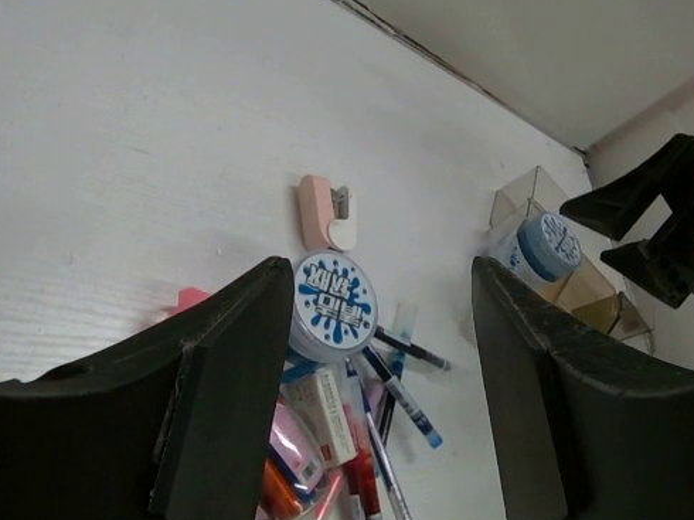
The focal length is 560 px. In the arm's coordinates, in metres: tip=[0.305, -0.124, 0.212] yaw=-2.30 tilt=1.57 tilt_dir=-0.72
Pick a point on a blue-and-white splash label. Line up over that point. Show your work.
Blue-and-white splash label: pixel (333, 291)
Going straight down, the gripper lands at: (109, 437)
Error right in the image: about 0.077 m
Error up in the image: about 0.082 m
Image right, in the arm's axes = (cos(yaw), sin(yaw)) = (cos(-2.30), sin(-2.30)) = (-0.666, -0.746)
Image up, in the arm's axes = (-sin(yaw), cos(yaw)) = (0.746, -0.666)
Move = error right * image right + error up * image up = 0.077 * (-0.666, -0.746) + 0.082 * (0.746, -0.666) = (0.010, -0.112) m
Goal = tip + move = (0.305, -0.124) + (0.010, -0.112) = (0.315, -0.236) m
Length of the move = sqrt(0.010^2 + (-0.112)^2) = 0.112 m
Lined up to begin with (within 0.02 m)? 0.112 >= 0.02, so no
